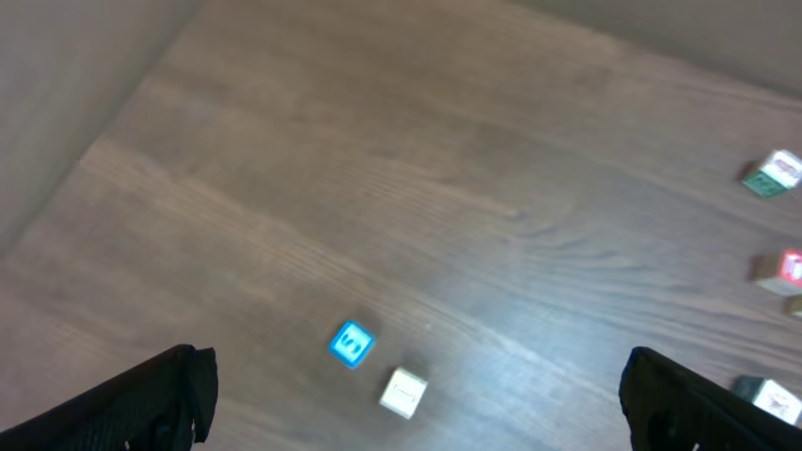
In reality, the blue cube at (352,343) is 3.1 cm wide.
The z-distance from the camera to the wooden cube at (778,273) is 36.6 cm.
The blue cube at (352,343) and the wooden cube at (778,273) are 39.0 cm apart.
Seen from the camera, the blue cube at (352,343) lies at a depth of 35.7 cm.
